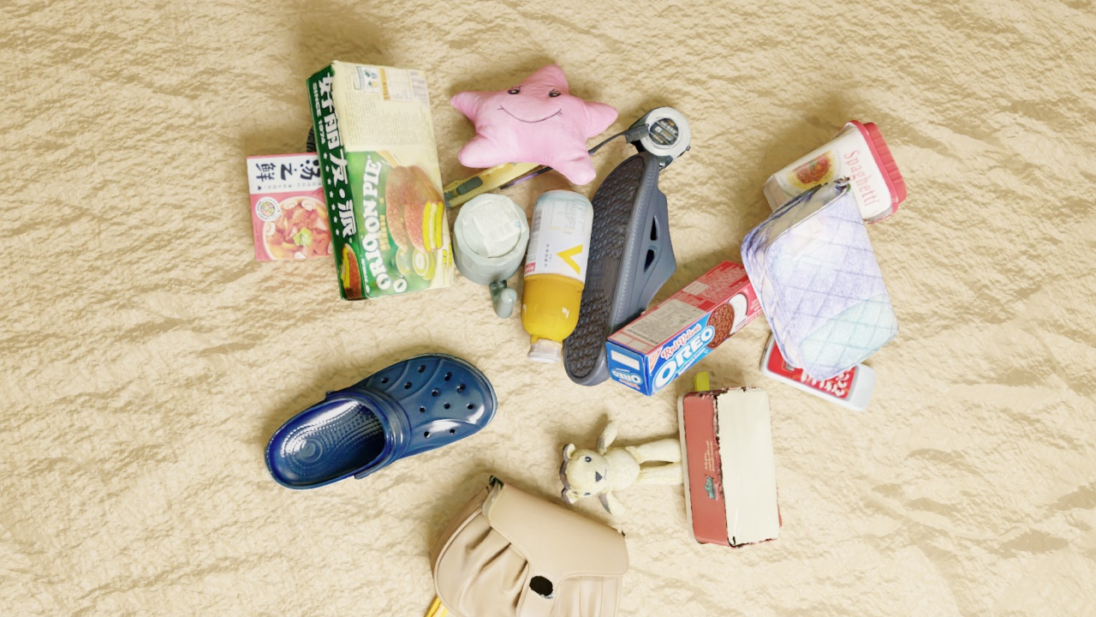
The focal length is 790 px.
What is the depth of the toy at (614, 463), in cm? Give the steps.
Opposite edges: (559, 467), (681, 467)
Physical size across the line of sight: about 13.4 cm
Size in pixels = 681 - 559 = 122 px
Distance = focal length * physical size / size in pixels = 790 * 13.4 / 122 = 86.8 cm
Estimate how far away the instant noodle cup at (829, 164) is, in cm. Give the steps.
Opposite edges: (762, 189), (906, 189)
Physical size across the line of sight: about 16.8 cm
Size in pixels = 906 - 762 = 144 px
Distance = focal length * physical size / size in pixels = 790 * 16.8 / 144 = 92.2 cm
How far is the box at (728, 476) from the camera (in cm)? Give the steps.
Opposite edges: (720, 389), (735, 548)
Physical size across the line of sight: about 17.3 cm
Size in pixels = sqrt((735 - 720)^2 + (548 - 389)^2) = 160 px
Distance = focal length * physical size / size in pixels = 790 * 17.3 / 160 = 85.4 cm
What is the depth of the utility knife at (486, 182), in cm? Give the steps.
Opposite edges: (446, 205), (539, 164)
Physical size across the line of sight: about 11.9 cm
Size in pixels = sqrt((539 - 446)^2 + (205 - 164)^2) = 102 px
Distance = focal length * physical size / size in pixels = 790 * 11.9 / 102 = 92.2 cm
